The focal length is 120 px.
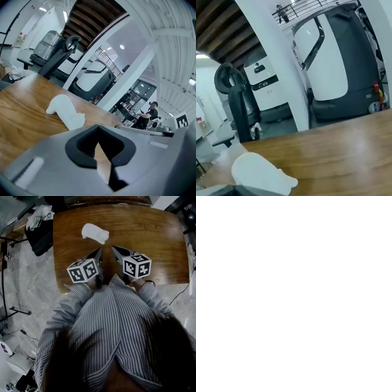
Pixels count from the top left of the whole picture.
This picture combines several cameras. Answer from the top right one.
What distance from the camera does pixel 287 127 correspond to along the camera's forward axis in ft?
5.221

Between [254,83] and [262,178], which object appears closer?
[262,178]

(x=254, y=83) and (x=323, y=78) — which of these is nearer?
(x=323, y=78)

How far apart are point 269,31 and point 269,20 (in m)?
0.372

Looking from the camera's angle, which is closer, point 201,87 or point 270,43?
point 270,43

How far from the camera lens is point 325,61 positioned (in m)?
1.195

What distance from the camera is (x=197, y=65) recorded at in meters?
2.829

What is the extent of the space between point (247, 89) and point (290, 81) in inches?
50.80

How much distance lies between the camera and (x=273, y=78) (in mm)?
1692

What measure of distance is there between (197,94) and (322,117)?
2.966 m

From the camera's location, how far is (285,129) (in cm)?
156.2

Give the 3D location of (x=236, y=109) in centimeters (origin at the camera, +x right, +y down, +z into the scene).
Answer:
(-23.6, 4.5, 47.2)

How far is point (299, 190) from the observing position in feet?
0.711

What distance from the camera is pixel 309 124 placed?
51.11 inches

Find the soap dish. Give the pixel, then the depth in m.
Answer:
(261, 172), 0.223 m

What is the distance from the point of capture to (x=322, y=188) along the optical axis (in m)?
0.212

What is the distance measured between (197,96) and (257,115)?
6.134ft

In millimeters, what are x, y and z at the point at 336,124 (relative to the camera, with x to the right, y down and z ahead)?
(149, 83, 438)
